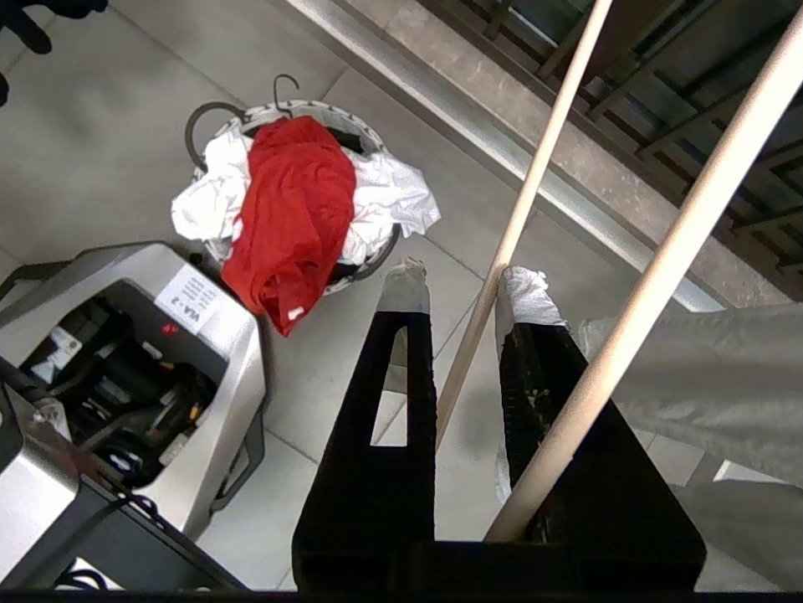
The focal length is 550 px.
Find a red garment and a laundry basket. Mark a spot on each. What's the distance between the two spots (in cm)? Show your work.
Red garment: at (297, 214), depth ≈ 98.6 cm
Laundry basket: at (349, 128), depth ≈ 107.4 cm
Difference across the image ≈ 20.1 cm
Depth difference = 107.4 − 98.6 = 8.8 cm
Distance = √(difference across the image² + depth difference²) = √(20.1² + 8.8²) = 21.9 cm
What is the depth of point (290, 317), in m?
1.056
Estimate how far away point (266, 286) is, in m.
1.040
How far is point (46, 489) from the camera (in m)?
0.402
